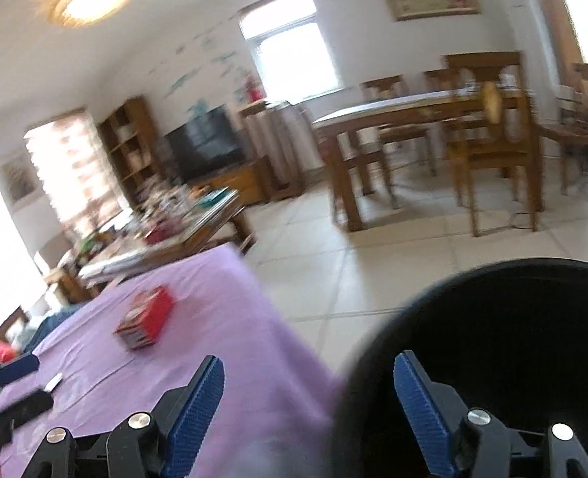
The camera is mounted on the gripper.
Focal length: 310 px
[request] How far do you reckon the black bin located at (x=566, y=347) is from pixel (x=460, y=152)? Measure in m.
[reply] About 1.550 meters.
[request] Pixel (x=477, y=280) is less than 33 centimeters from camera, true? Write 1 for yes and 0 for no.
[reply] 1
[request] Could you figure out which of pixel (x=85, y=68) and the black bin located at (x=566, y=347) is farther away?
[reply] Pixel (x=85, y=68) is deeper.
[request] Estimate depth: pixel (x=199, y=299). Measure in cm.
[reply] 36.2 centimeters from the camera.
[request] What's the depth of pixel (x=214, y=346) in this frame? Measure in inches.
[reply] Estimated at 10.5 inches.
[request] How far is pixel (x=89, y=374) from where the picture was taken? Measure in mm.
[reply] That's 295 millimeters.
